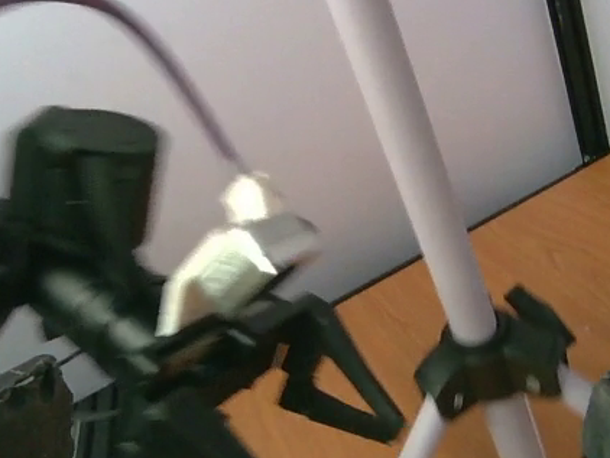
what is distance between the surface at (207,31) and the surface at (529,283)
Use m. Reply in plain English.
The direct distance between the surface at (207,31) and the surface at (529,283) works out to 0.451 m.
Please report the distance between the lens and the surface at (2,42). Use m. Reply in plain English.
Looking through the camera, the surface at (2,42) is about 0.579 m away.
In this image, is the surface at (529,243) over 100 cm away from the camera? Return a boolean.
false
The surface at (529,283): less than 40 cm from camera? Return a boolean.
false
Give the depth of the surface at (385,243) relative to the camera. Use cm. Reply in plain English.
The surface at (385,243) sits 79.1 cm from the camera.
